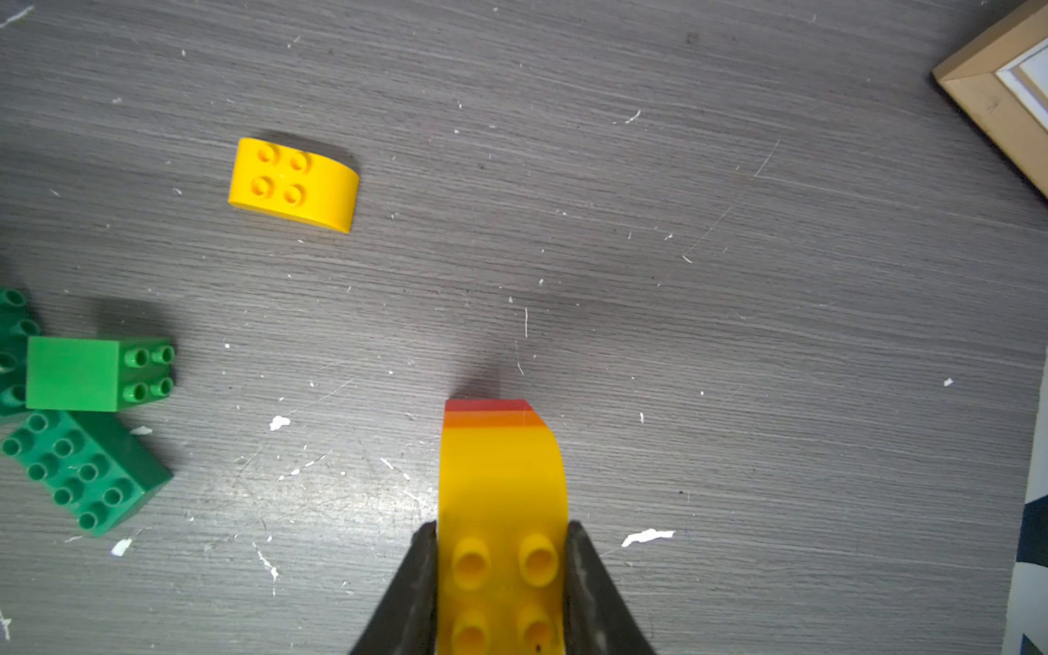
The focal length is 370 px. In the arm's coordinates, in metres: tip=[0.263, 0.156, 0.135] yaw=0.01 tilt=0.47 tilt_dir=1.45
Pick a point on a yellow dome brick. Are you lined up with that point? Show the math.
Yellow dome brick: at (502, 470)
Going straight down, the gripper lands at: (509, 539)
Error right in the picture ≈ -0.002 m
Error up in the picture ≈ 0.017 m
Picture right, in the arm's axes = (cos(yaw), sin(yaw)) = (cos(0.01), sin(0.01)) = (1.000, 0.010)
Picture up, in the arm's axes = (-sin(yaw), cos(yaw)) = (-0.010, 1.000)
Move = error right · picture right + error up · picture up = -0.002 · (1.000, 0.010) + 0.017 · (-0.010, 1.000) = (-0.002, 0.017) m
Target = tip + move = (0.263, 0.156) + (-0.002, 0.017) = (0.261, 0.173) m
Length of the move = √((-0.002)² + 0.017²) = 0.017 m
Lined up (within 0.02 m)? 0.017 < 0.02, so yes
